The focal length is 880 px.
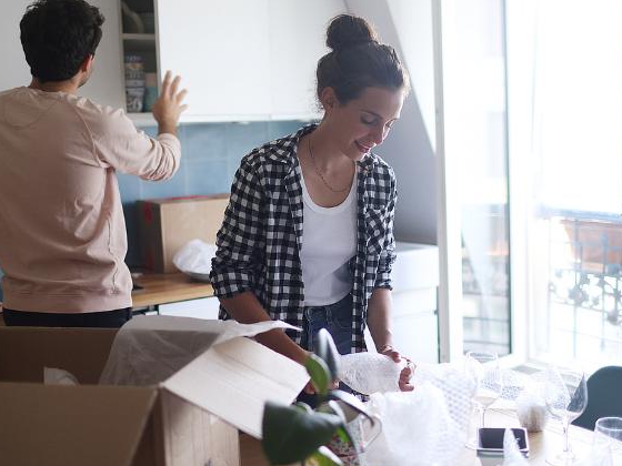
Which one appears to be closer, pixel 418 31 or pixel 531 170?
pixel 418 31

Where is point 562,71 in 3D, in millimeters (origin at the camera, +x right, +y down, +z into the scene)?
(1269, -815, 4427)

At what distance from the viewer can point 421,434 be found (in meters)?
1.35

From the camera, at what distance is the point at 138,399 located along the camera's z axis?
96 cm

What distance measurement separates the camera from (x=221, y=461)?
4.11 ft

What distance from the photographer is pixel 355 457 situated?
4.45 ft

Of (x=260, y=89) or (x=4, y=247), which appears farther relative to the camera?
(x=260, y=89)

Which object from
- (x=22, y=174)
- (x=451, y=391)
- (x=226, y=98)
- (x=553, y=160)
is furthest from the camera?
(x=553, y=160)

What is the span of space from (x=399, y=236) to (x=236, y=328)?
2.86m

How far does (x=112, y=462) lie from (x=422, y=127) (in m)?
2.88

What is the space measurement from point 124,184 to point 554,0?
7.73 ft

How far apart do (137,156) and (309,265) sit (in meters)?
0.52

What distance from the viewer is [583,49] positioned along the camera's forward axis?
432cm

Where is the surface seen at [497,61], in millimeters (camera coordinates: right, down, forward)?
(752, -694, 3549)

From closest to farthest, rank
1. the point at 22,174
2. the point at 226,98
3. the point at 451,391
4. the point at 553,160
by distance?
1. the point at 451,391
2. the point at 22,174
3. the point at 226,98
4. the point at 553,160

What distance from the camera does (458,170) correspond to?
3.28 m

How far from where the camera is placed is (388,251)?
6.60 feet

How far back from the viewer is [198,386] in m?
1.04

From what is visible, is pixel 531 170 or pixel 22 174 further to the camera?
pixel 531 170

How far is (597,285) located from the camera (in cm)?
451

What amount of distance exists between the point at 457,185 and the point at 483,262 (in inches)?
26.3

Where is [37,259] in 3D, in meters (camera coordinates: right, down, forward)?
(-0.63, 0.06, 2.01)

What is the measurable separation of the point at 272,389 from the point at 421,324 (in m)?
2.48
